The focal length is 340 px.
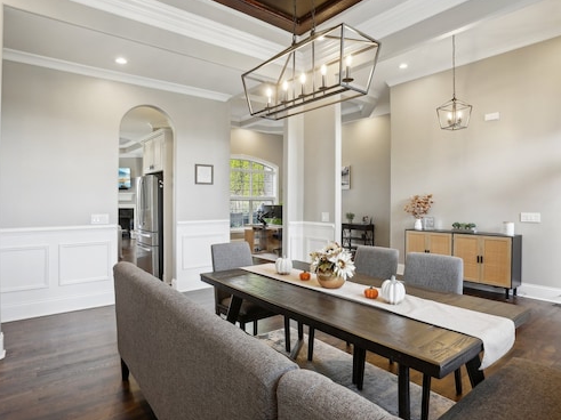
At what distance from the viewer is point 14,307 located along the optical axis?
11.8ft

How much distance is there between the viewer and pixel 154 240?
5.48 metres

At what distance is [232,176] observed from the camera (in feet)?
31.4

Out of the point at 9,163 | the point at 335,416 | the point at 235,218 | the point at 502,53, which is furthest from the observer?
the point at 235,218

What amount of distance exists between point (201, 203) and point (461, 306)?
13.1 feet

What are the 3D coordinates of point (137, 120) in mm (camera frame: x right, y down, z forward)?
(-2906, -1816, 6716)

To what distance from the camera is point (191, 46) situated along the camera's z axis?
3.54 metres

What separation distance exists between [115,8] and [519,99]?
5.04 m

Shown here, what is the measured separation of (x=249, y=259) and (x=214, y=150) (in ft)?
8.51

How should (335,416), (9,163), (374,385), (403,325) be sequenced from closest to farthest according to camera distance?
(335,416)
(403,325)
(374,385)
(9,163)

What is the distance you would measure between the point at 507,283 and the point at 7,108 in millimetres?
6424

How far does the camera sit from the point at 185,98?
195 inches

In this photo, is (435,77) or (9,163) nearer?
(9,163)

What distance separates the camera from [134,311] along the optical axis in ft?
6.32

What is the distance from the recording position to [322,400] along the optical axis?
2.53ft

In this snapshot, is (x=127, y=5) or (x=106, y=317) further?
(x=106, y=317)

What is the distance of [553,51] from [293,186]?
3.74 m

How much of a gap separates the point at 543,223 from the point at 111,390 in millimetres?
5239

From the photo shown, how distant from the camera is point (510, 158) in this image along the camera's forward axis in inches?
188

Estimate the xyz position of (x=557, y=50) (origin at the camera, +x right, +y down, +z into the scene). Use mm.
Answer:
(3491, -2020, 4401)

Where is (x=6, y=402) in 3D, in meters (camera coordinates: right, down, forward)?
(-1.78, 1.25, 2.12)

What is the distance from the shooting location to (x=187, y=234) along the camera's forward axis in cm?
498

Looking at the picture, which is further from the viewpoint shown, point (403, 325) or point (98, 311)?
point (98, 311)
